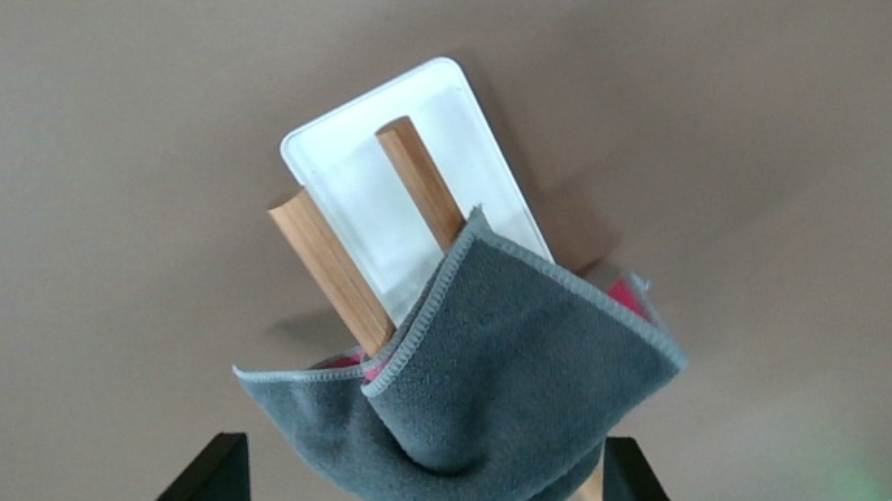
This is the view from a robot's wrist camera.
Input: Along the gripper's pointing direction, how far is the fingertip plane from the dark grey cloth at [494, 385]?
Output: 3.3 in in the pointing direction.
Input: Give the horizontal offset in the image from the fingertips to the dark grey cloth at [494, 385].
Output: 0.8 in to the right.
